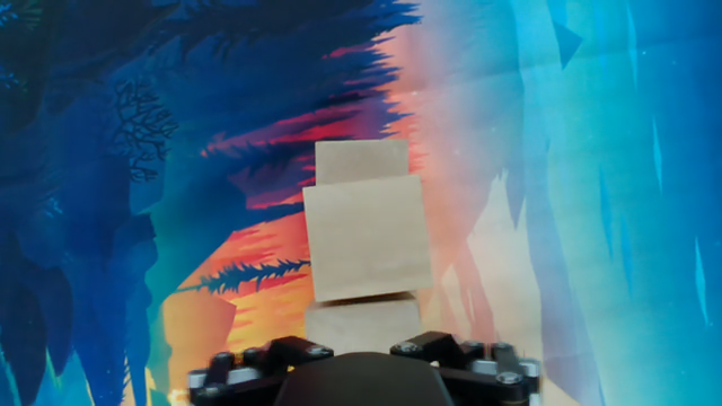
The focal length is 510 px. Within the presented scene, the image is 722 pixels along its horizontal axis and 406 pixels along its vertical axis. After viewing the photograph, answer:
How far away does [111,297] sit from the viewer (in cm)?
36.7

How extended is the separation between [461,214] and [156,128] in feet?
0.767

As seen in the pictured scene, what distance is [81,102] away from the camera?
0.373 metres

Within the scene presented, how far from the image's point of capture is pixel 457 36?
0.387 meters

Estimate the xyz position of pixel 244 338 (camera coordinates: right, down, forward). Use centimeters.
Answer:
(-8.8, 9.3, 37.0)

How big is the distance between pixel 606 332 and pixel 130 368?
1.142ft

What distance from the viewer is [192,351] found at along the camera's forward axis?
0.368 meters

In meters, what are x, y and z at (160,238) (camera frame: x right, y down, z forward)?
(-0.148, 0.020, 0.370)

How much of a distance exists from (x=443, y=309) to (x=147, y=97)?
0.268m

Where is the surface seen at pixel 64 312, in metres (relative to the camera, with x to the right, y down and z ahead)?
(-0.214, 0.073, 0.365)

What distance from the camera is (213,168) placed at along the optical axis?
0.373 m

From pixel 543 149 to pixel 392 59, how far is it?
0.435 feet

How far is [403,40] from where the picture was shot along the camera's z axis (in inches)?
15.13

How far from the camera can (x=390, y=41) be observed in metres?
0.384

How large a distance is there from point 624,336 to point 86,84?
1.438 feet

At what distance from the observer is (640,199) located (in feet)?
1.267

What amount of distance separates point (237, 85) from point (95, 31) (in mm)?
111

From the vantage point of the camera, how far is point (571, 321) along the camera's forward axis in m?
0.380
